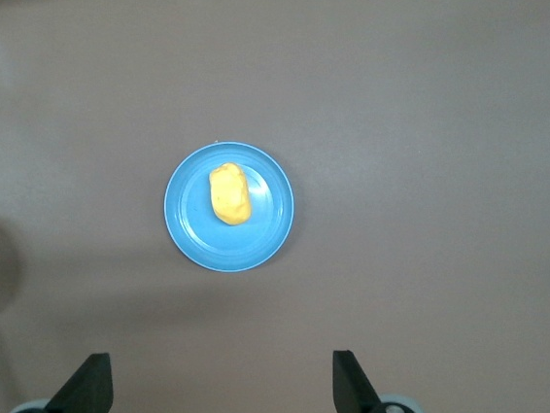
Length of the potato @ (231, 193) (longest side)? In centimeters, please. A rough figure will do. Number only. 9
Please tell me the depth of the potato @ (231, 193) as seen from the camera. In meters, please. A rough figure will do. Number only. 0.55
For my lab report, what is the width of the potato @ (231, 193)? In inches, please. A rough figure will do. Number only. 2
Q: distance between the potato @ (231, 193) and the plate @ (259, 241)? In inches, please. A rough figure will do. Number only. 4
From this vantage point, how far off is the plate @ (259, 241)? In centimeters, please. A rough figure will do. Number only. 59
